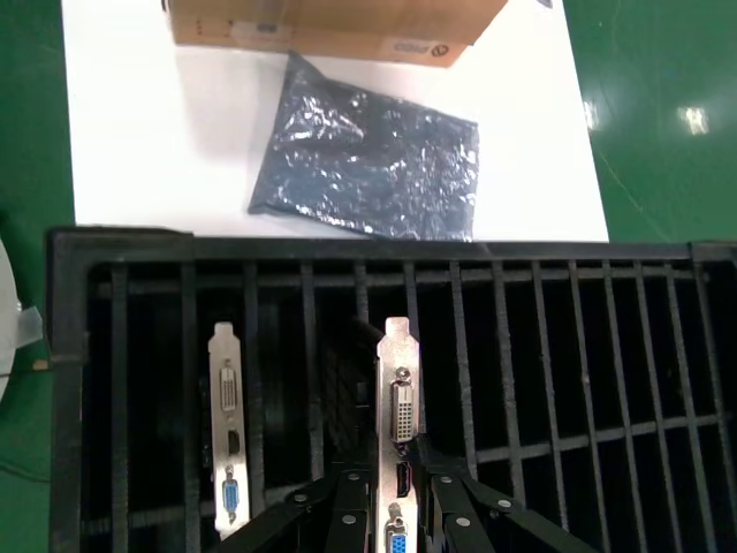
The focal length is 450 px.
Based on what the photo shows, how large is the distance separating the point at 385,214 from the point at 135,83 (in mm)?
265

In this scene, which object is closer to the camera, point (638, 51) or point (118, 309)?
point (118, 309)

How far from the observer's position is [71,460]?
0.779ft

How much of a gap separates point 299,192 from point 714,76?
2101 millimetres

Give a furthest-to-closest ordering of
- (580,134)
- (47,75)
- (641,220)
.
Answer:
1. (641,220)
2. (47,75)
3. (580,134)

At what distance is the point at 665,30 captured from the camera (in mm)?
1729

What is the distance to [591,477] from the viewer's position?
37.2cm

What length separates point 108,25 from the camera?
0.41m

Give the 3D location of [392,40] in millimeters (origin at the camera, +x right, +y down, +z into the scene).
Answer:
(22, -246, 464)

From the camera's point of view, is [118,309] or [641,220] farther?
[641,220]

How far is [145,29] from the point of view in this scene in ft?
1.39

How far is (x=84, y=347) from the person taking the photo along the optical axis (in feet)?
0.81

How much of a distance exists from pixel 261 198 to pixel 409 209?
0.15 meters

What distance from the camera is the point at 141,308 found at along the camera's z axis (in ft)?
0.99

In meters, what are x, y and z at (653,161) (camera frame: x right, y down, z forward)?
(1.021, -0.425, 1.615)

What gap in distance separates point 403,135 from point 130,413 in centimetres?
36.8

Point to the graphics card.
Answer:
(397,432)

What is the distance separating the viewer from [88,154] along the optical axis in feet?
1.29
